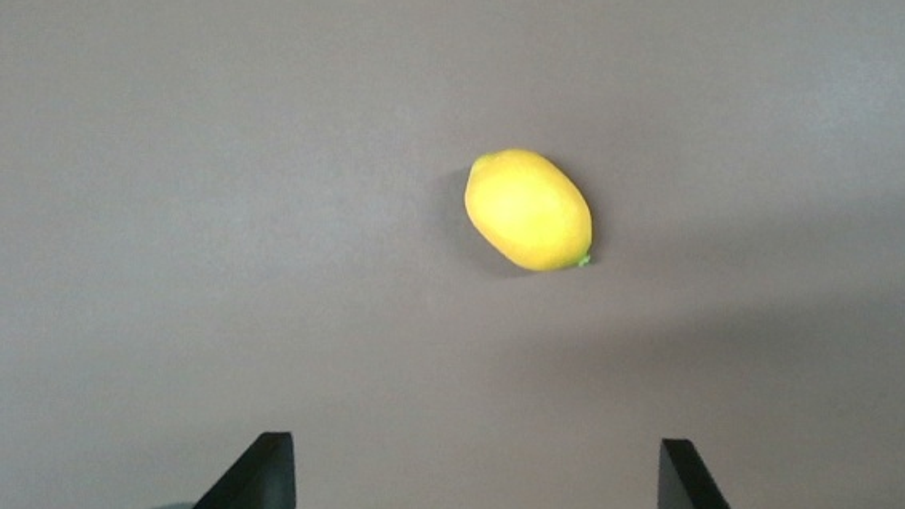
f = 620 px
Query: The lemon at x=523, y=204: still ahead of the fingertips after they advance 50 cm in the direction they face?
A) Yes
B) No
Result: B
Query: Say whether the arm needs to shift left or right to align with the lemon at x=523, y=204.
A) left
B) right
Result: B
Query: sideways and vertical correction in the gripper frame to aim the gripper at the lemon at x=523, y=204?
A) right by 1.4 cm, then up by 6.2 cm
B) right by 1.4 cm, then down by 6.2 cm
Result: A
